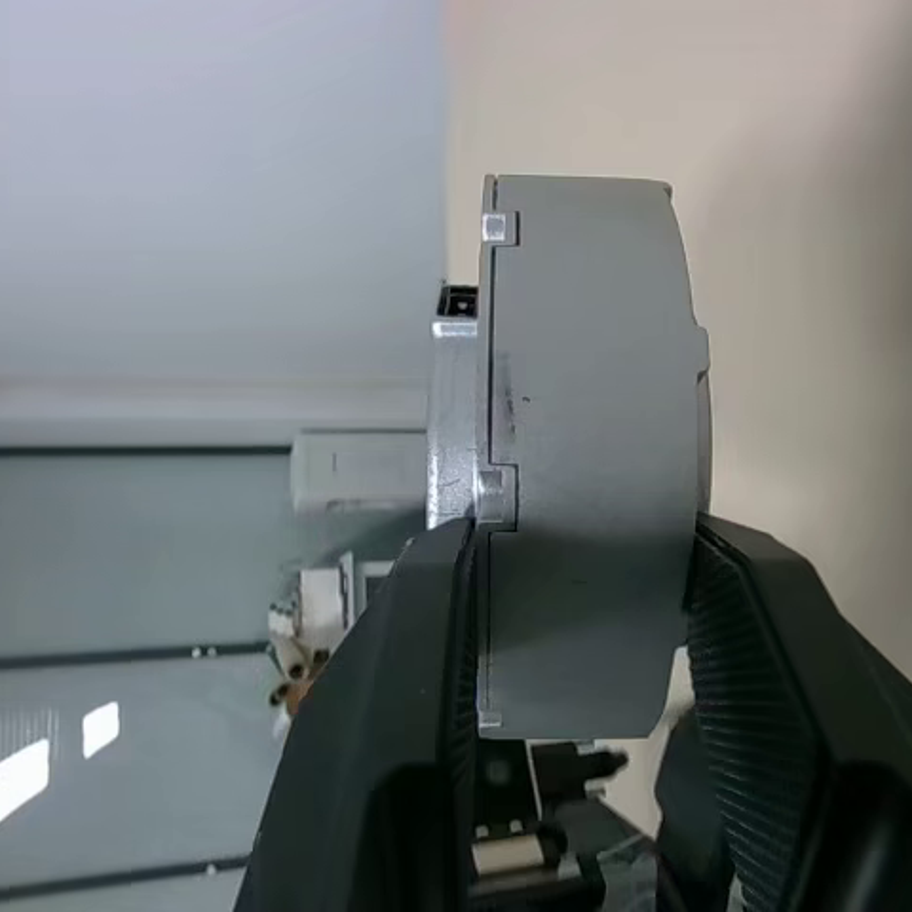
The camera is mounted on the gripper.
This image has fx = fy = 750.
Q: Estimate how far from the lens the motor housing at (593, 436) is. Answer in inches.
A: Maybe 3.6 inches.
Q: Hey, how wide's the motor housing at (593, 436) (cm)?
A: Probably around 3.6 centimeters.
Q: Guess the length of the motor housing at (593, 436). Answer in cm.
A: Probably 7.9 centimeters.
